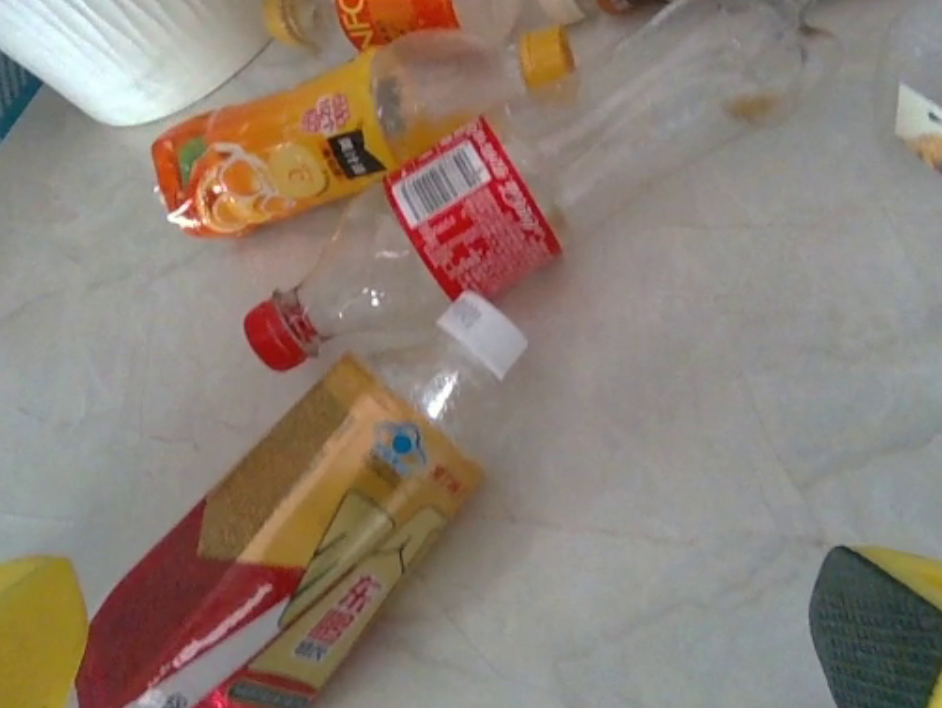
**For the squashed orange-yellow bottle at (243, 168) to be kept by the crop, which half of the frame should be trimmed off, right or left?**
right

**A vertical line sweeps across the photo from right to left. Which does it reach last, the white cap at (471, 320) or the squashed orange-yellow bottle at (243, 168)?**
the squashed orange-yellow bottle

**If this picture were rotated 180 degrees, would the white cap at (471, 320) end up to the right or left of the red cap at (271, 338)?**
left

